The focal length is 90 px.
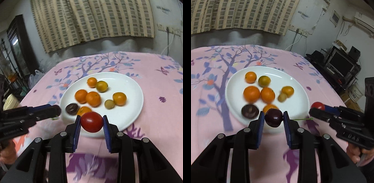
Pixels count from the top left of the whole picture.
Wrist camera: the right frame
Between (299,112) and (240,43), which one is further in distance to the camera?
(240,43)

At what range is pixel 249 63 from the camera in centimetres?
34.5

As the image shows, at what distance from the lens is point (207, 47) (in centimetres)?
32.2

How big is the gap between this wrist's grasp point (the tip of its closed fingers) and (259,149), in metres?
0.098

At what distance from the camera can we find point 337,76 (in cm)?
102.6

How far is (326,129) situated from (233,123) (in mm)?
293

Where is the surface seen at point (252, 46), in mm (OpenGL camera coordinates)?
(-184, 289, -471)

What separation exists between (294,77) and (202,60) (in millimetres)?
451

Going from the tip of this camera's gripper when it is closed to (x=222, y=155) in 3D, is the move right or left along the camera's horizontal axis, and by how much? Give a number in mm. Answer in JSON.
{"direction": "left", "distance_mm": 31}

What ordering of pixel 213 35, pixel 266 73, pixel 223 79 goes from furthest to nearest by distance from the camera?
pixel 213 35, pixel 266 73, pixel 223 79

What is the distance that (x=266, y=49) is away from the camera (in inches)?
21.36

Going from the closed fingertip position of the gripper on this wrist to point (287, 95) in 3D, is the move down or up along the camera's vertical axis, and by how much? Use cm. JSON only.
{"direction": "up", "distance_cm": 2.4}

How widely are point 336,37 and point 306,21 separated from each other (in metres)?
0.787

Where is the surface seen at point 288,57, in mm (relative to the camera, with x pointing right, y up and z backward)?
(42, 238, -571)

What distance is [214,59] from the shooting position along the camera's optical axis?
280mm

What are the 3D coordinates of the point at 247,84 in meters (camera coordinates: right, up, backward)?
(-0.113, 0.023, -0.264)

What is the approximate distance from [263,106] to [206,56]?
376 mm

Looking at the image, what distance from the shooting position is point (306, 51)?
1235 mm

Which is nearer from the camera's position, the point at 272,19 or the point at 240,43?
the point at 272,19

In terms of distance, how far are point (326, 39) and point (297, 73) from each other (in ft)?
4.227

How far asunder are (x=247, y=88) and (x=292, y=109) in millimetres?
148

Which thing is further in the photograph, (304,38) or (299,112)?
(304,38)

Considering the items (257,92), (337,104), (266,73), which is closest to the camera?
(257,92)

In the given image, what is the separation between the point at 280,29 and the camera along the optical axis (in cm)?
75.7

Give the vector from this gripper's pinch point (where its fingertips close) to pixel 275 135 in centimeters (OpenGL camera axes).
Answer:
(-0.1, -7.1, -6.0)

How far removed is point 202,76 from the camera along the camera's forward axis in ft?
0.677

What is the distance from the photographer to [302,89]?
31.3cm
